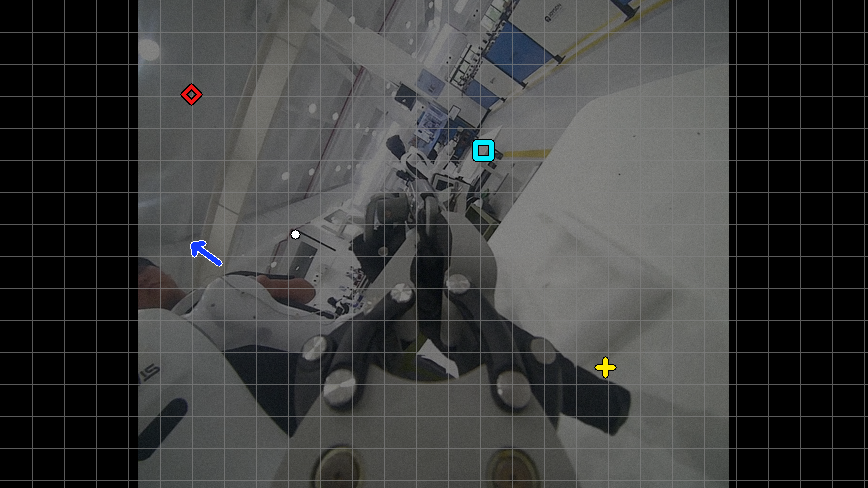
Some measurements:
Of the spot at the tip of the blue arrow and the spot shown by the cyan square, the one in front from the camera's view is the spot shown by the cyan square.
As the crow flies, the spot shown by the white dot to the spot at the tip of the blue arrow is 2.1 m.
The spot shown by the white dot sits 5.9 m from the camera.
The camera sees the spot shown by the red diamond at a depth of 2.7 m.
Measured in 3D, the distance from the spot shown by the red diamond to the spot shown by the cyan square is 4.1 m.
